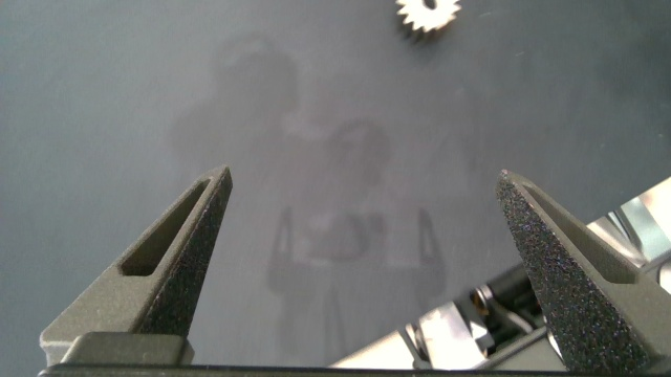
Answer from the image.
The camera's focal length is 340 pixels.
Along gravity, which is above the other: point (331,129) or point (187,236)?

point (187,236)

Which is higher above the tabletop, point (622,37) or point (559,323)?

point (559,323)

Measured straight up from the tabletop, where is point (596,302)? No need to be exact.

approx. 190 mm

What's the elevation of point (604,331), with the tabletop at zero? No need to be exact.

approx. 192 mm

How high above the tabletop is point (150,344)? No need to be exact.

approx. 204 mm

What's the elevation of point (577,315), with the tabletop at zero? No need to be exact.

approx. 184 mm

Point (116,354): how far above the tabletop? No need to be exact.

approx. 206 mm

